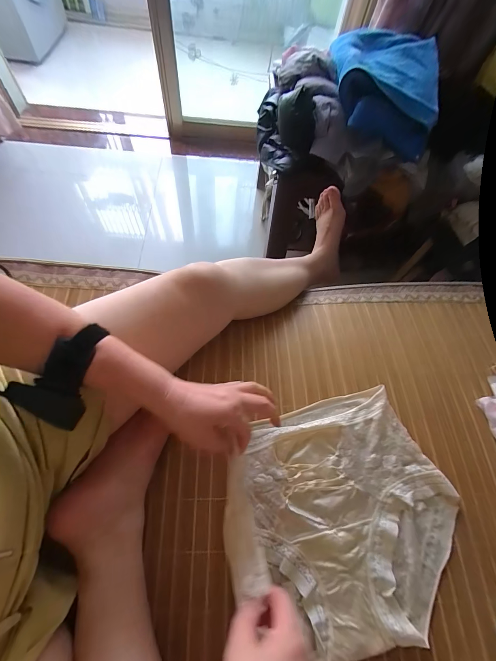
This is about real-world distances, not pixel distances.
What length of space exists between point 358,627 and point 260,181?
1470mm

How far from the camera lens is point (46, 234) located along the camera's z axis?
1771 mm

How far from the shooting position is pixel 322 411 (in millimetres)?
467

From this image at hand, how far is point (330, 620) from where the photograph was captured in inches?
14.16

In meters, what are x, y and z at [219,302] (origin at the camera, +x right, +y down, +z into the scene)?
(-0.044, -0.042, 0.451)

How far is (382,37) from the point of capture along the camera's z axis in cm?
78.6

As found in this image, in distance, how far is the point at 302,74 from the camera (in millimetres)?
808

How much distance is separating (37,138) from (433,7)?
1.662 m

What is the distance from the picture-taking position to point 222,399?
34.3cm

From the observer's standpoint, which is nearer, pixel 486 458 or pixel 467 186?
pixel 486 458

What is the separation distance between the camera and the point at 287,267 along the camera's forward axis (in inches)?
24.07

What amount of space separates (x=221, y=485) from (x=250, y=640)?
0.174 m

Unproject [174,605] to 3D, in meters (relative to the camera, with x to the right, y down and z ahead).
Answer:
(-0.089, 0.337, 0.361)

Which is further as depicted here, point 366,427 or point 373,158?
point 373,158

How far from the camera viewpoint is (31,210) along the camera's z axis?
64.03 inches

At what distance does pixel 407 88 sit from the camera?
2.483 feet

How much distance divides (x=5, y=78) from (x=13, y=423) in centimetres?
168.9

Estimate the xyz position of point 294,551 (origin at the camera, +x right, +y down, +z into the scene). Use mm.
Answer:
(61, 289, 386)

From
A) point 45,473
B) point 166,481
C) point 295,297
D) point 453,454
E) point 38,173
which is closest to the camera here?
point 45,473

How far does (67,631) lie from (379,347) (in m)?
0.580

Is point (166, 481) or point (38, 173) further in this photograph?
point (38, 173)

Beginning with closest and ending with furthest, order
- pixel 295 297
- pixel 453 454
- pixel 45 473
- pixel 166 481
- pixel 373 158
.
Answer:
1. pixel 45 473
2. pixel 166 481
3. pixel 453 454
4. pixel 295 297
5. pixel 373 158

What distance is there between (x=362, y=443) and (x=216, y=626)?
29.2cm
